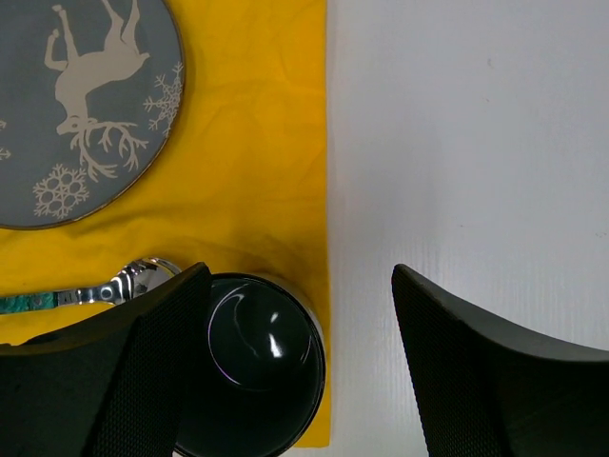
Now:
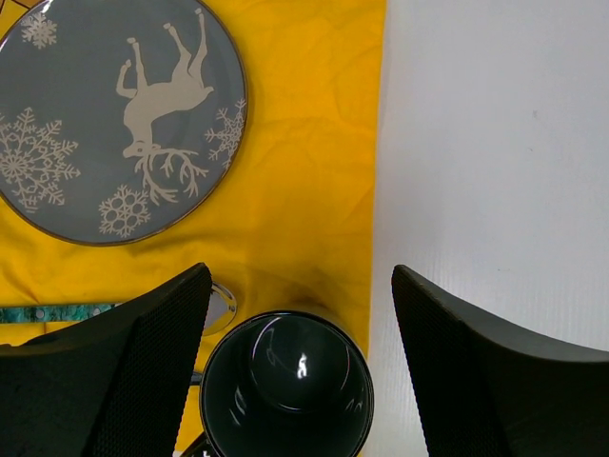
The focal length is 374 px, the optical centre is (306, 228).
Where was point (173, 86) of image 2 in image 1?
[106, 54]
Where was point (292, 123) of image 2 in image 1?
[236, 86]
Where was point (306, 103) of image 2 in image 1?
[249, 64]
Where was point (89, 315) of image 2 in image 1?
[30, 306]
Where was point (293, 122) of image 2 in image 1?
[237, 85]
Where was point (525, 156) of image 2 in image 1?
[482, 106]
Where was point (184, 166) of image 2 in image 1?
[122, 139]
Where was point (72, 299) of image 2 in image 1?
[11, 290]
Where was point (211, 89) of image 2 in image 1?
[147, 55]
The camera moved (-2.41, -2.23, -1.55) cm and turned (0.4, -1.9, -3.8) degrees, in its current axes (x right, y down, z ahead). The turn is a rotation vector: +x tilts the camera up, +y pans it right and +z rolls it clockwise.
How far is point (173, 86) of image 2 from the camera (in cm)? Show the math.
Match in image 1: (106, 54)
Lens distortion: small
Corrected for the turn = (106, 54) rotated by (-0.4, 1.9, 3.8) degrees = (134, 48)
Parallax in x = 134 - 173 = -39 px
Pixels from centre = 134 - 306 = -172 px
Depth = (focal length · move right - pixels from centre · move ahead) / parallax = (374 · (-2.41) - (-172) · (-1.55)) / (-39) = (-901.34 - 266.6) / (-39) = -1167.94 / (-39) = 29.9 cm
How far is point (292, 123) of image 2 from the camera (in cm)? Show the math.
Match in image 1: (236, 86)
Lens distortion: small
Corrected for the turn = (236, 86) rotated by (-0.4, 1.9, 3.8) degrees = (258, 86)
Parallax in y = 86 - 123 = -37 px
Pixels from centre = 86 - 228 = -142 px
Depth = (focal length · move down - pixels from centre · move ahead) / parallax = (374 · (-2.23) - (-142) · (-1.55)) / (-37) = (-834.02 - 220.1) / (-37) = -1054.12 / (-37) = 28.5 cm
